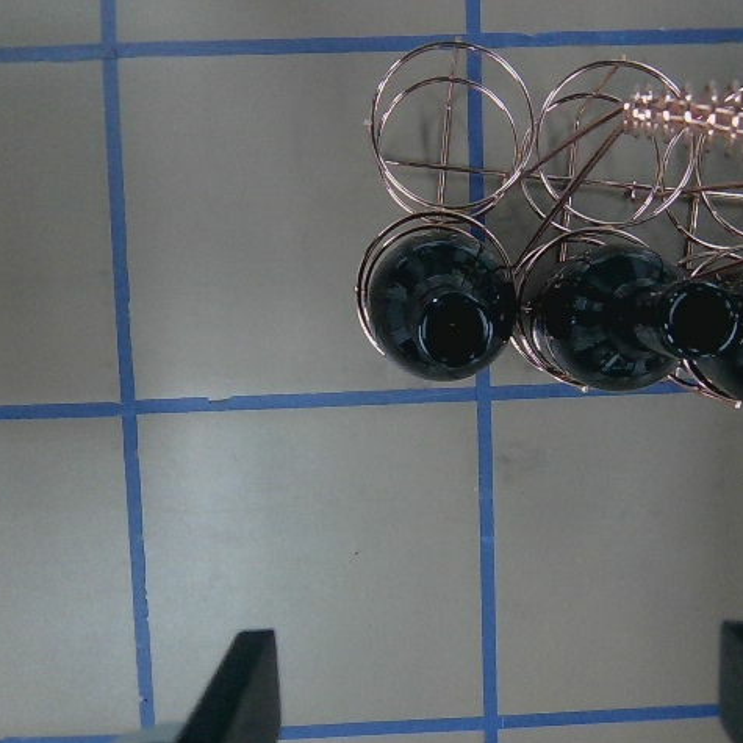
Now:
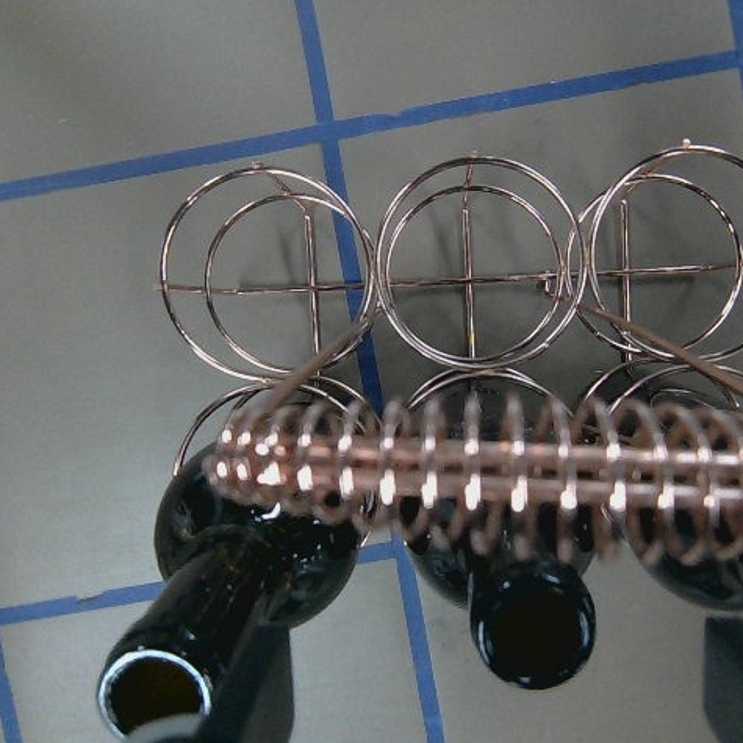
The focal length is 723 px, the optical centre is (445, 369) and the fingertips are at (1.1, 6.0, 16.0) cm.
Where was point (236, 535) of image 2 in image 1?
[446, 285]
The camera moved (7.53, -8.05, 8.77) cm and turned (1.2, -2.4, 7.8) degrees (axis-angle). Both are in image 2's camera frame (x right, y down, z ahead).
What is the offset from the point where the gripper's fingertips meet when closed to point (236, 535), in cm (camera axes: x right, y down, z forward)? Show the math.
Same point in image 1: (446, 285)
Lens distortion: small
Corrected for the turn = (446, 285) rotated by (-1.2, 2.4, -7.8) degrees = (466, 299)
Shift in y = 299 - 535 = -236 px
Pixels from centre = 299 - 369 = -70 px
Depth = (focal length * move down - pixels from centre * move ahead) / shift = (723 * (-8.05) - (-70) * 8.77) / (-236) = (-5820.15 - (-613.9)) / (-236) = -5206.25 / (-236) = 22.1 cm
Right of the camera = (x - centre x) * depth / focal length = (236 - 445) * 22.1 / 723 = -6.4 cm
Down from the camera = (y - centre y) * depth / focal length = (535 - 369) * 22.1 / 723 = 5.1 cm
Offset = (right, down, depth) - fingertips = (-6.4, 5.1, 22.1) - (1.1, 6.0, 16.0) = (-7.5, -0.9, 6.1) cm
Between the fingers? no
